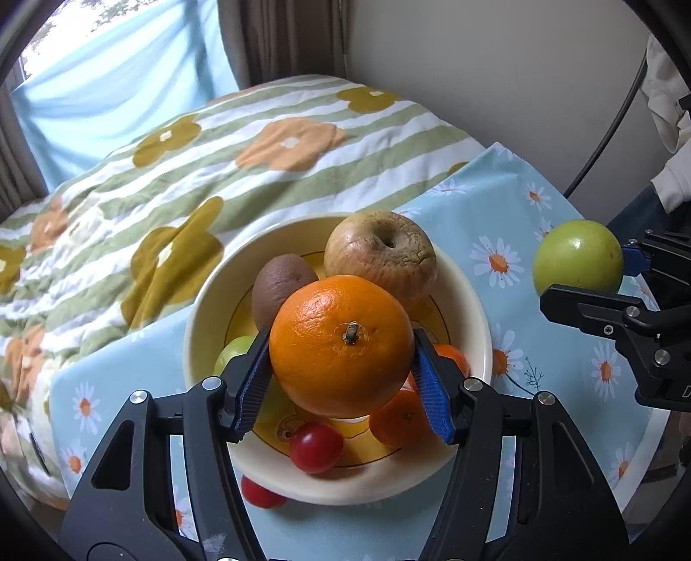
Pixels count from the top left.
Check which of the wall at (497, 74) and the wrinkled tan apple at (380, 255) is farther from the camera.
the wall

Check which of the brown kiwi at (281, 285) and pixel (419, 160) is farther from the camera.
pixel (419, 160)

Check which of the striped flowered quilt at (216, 181) and the red tomato at (316, 447) is farther from the camera.
the striped flowered quilt

